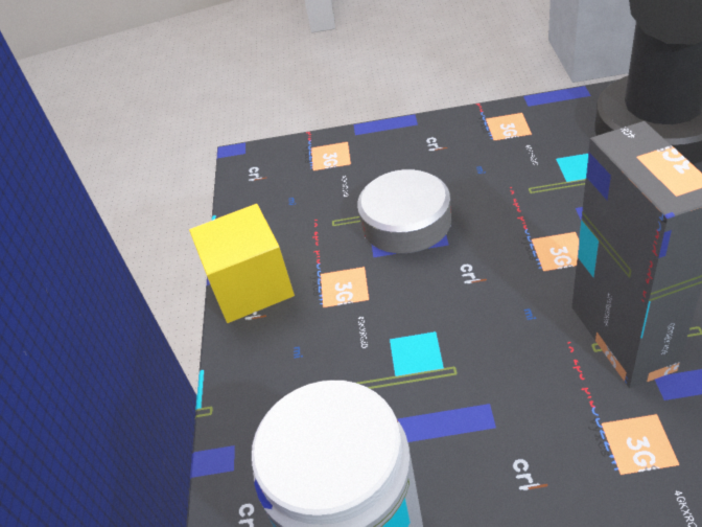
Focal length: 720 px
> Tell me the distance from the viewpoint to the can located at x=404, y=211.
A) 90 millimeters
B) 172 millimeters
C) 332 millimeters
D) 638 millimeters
D
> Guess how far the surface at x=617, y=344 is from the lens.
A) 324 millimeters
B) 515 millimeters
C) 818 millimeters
B
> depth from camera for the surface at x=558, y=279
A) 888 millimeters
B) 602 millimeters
B
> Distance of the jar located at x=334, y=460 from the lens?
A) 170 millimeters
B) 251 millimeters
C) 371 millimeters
C
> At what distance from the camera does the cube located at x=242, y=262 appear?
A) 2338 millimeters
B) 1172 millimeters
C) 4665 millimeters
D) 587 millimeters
D
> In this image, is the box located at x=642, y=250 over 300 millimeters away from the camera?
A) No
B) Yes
B
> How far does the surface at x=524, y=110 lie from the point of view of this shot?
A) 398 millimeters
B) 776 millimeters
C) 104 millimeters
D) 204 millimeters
B
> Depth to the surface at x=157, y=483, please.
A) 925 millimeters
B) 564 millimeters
A
